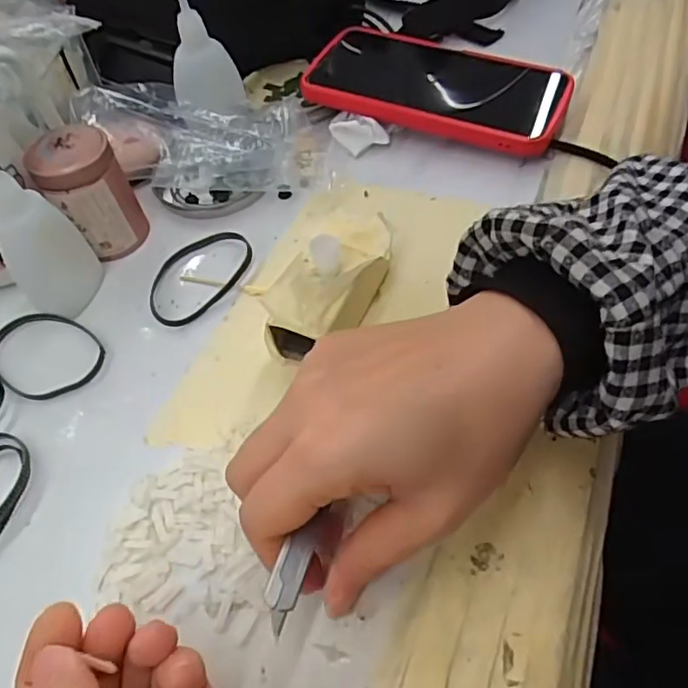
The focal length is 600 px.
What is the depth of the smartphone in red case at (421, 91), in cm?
39.9
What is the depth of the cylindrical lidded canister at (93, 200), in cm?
34.4
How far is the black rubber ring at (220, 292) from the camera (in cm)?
34.0
